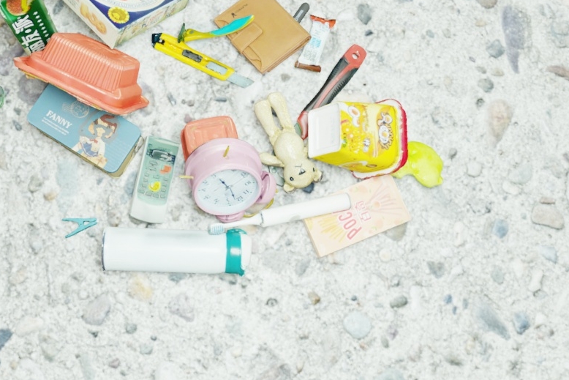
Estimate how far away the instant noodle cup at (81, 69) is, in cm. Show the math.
Edge pixels: (32, 52), (148, 104)
Physical size parallel to the image plane ~ 19.3 cm
Size in pixels = sqrt((148 - 32)**2 + (104 - 52)**2) = 127 px
Focal length ~ 670 px
Distance from the camera = focal length * physical size / size in pixels = 670 * 19.3 / 127 = 101.8 cm
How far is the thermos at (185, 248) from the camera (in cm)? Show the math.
Edge pixels: (101, 249), (251, 252)
Physical size parallel to the image plane ~ 22.6 cm
Size in pixels = sqrt((251 - 101)**2 + (252 - 249)**2) = 150 px
Distance from the camera = focal length * physical size / size in pixels = 670 * 22.6 / 150 = 100.9 cm
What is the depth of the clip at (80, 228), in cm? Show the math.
Edge pixels: (65, 237), (96, 219)
Physical size parallel to the image plane ~ 5.7 cm
Size in pixels = sqrt((96 - 65)**2 + (237 - 219)**2) = 36 px
Distance from the camera = focal length * physical size / size in pixels = 670 * 5.7 / 36 = 106.1 cm
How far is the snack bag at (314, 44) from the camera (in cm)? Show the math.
Edge pixels: (323, 17), (306, 69)
Physical size parallel to the image plane ~ 9.0 cm
Size in pixels = sqrt((323 - 306)**2 + (69 - 17)**2) = 55 px
Distance from the camera = focal length * physical size / size in pixels = 670 * 9.0 / 55 = 109.6 cm
